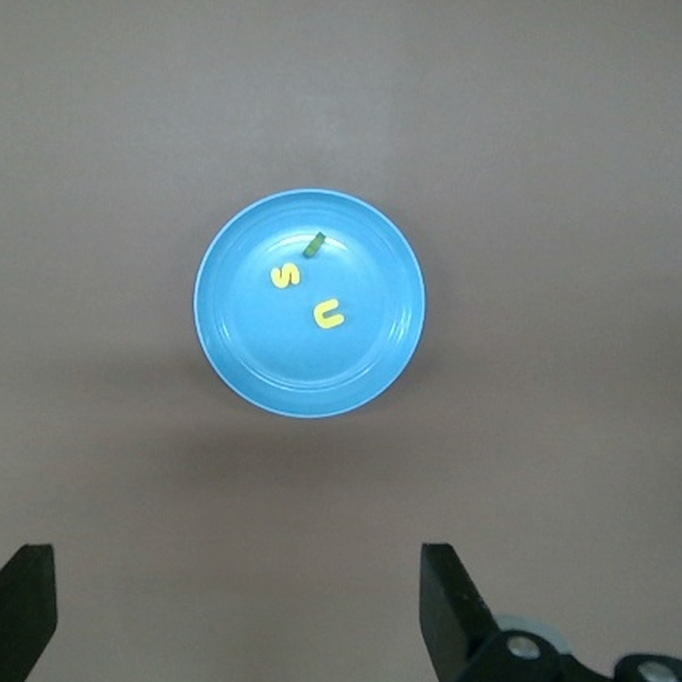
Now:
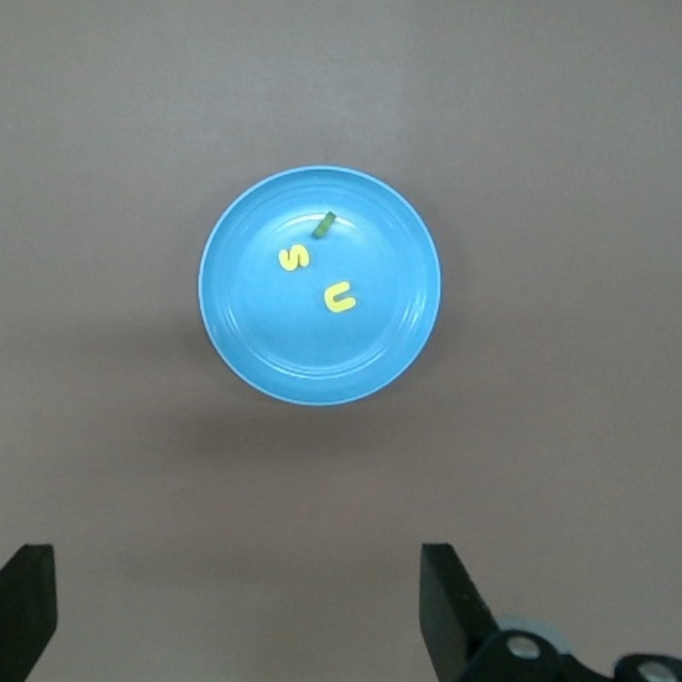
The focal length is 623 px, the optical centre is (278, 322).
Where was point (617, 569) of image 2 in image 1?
[599, 583]
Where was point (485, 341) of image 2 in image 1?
[469, 358]
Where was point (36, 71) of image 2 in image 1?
[44, 98]
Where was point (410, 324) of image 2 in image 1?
[396, 339]
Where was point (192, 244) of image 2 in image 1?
[189, 262]
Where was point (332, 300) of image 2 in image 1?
[321, 316]
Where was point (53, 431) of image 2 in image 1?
[52, 441]
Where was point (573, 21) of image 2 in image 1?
[550, 57]
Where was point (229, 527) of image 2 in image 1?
[221, 537]
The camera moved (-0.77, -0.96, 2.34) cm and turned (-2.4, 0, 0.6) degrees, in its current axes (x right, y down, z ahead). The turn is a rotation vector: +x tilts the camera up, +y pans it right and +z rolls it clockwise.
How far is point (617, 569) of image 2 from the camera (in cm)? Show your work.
Same point in image 1: (599, 583)
Lens distortion: small
Corrected for the turn = (599, 583) rotated by (2.4, 0, -0.6) degrees = (596, 550)
Disparity in x = 596 - 617 = -21 px
Pixels from centre = 596 - 278 = 318 px
Depth = (focal length × move right - pixels from centre × move ahead) / disparity = (623 × (-0.77) - 318 × 2.34) / (-21) = (-479.71 - 744.12) / (-21) = -1223.83 / (-21) = 58.3 cm
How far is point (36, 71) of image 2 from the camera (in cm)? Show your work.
Same point in image 1: (44, 98)
Lens distortion: small
Corrected for the turn = (44, 98) rotated by (2.4, 0, -0.6) degrees = (38, 71)
Disparity in x = 38 - 36 = 2 px, too small to triangulate
Depth by eye ≈ 50.0 cm
